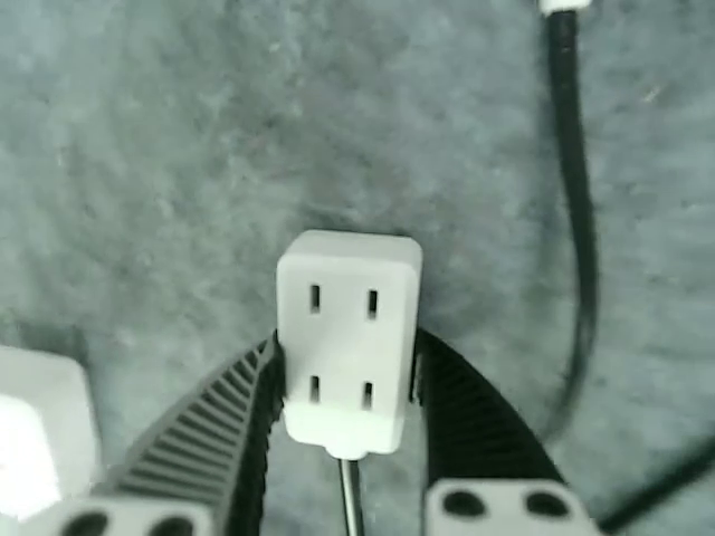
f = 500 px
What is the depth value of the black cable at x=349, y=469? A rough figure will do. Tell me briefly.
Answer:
The camera is 14cm from the black cable at x=349, y=469.
